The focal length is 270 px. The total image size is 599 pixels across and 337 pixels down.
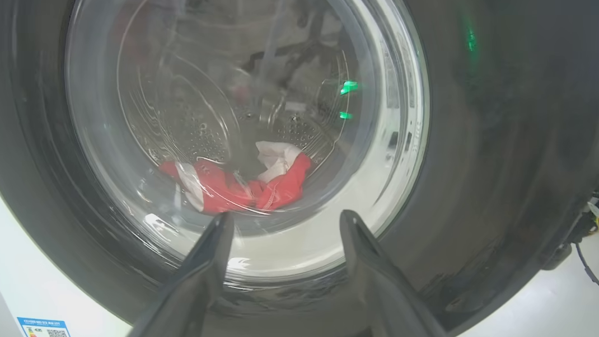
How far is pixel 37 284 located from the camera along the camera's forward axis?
12.54 inches

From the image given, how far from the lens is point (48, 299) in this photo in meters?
0.330

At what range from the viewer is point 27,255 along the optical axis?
297 mm

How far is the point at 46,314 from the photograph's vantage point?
34.3 centimetres

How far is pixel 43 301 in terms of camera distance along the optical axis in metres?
0.332

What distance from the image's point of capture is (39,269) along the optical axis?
1.013 ft
